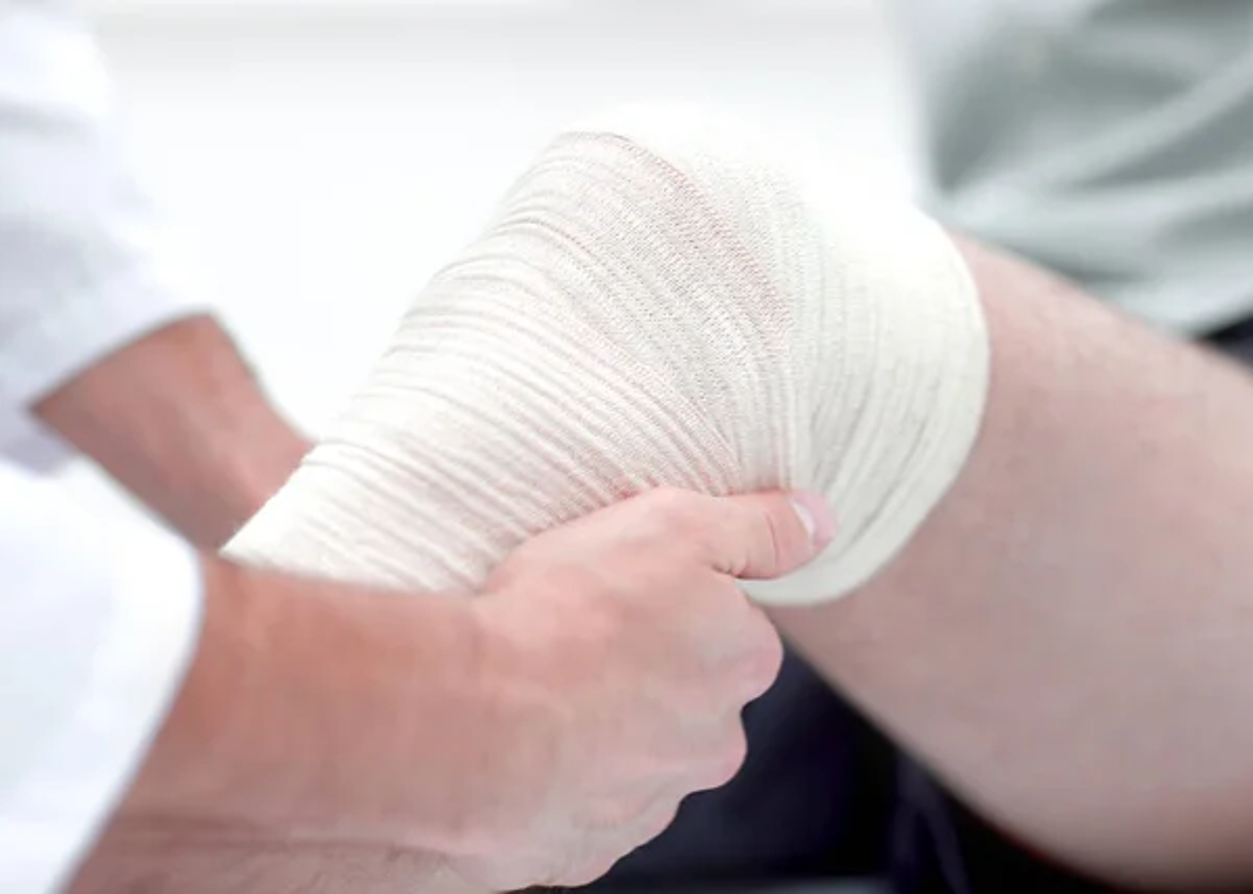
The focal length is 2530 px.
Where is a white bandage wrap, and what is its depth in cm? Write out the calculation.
Location: (648, 364)
Edges: (234, 539), (974, 289)
Apparent size = sqrt((974 - 234)^2 + (539 - 289)^2) = 781 px
Physical size ≈ 24.0 cm
Distance = focal length * physical size / apparent size = 2530 * 24.0 / 781 = 77.7 cm
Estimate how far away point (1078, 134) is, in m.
0.96
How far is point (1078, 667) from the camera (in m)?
0.84
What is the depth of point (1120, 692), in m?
0.84
